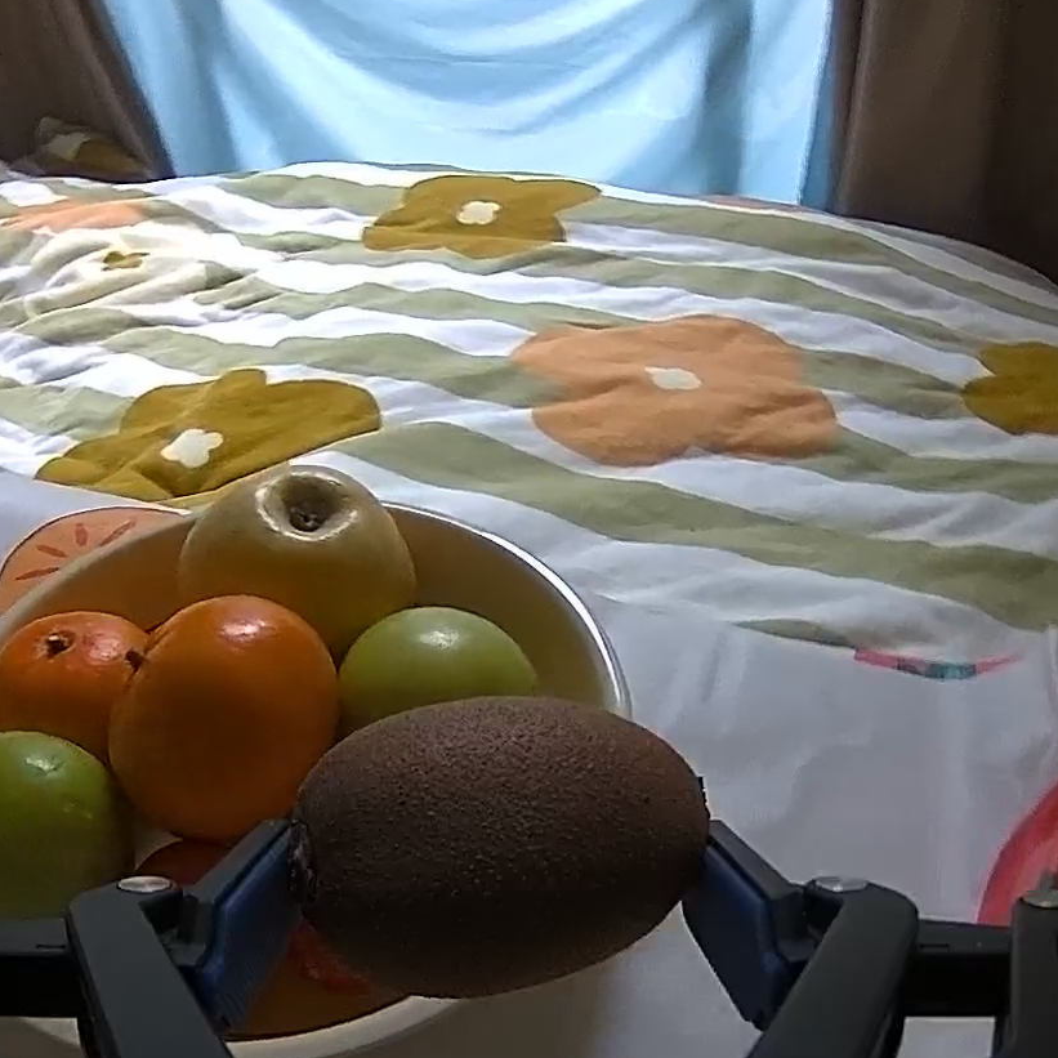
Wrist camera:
Query: If a sideways scanning beam hits the brown kiwi at column 499, row 847 after the green fruit at column 38, row 806, is it travelling toward the right or left?
[A] right
[B] left
Result: A
Query: Is the claim 'the green fruit at column 38, row 806 is nearer the camera than the brown kiwi at column 499, row 847' true?
[A] no
[B] yes
Result: A
